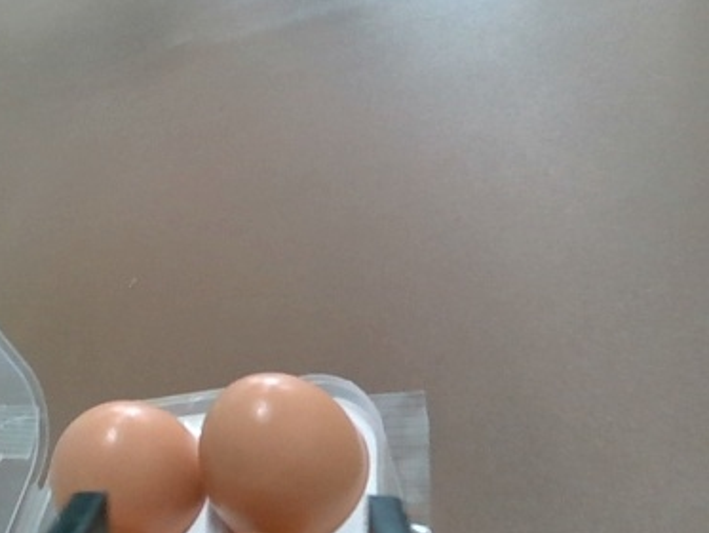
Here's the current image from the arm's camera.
Looking at the point at (x=94, y=48) and the point at (x=177, y=360), the camera sits closer to the point at (x=177, y=360).
With the point at (x=373, y=347) set to zero depth, the point at (x=548, y=88) sits at 97 mm.
A straight line from the point at (x=177, y=360) to the point at (x=373, y=347) would be 80 mm long.
From where the picture was taken, the point at (x=535, y=360) is about 244 mm away.
